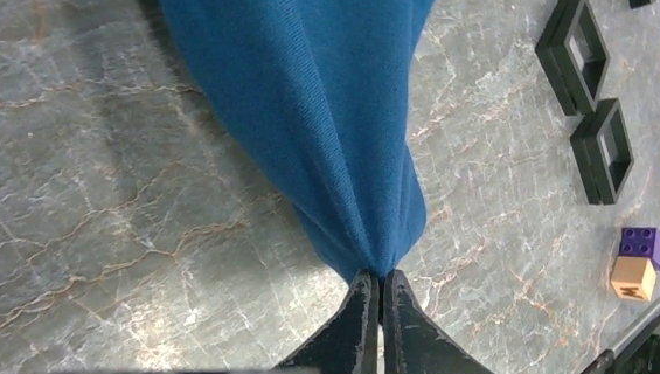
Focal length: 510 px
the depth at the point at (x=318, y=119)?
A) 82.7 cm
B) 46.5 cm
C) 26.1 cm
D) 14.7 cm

D

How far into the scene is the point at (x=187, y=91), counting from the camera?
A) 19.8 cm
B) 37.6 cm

A

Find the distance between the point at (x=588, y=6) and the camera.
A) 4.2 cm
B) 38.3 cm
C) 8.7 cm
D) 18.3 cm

B

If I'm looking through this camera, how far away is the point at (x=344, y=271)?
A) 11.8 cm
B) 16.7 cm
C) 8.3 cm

B

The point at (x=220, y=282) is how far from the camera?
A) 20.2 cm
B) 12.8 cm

A

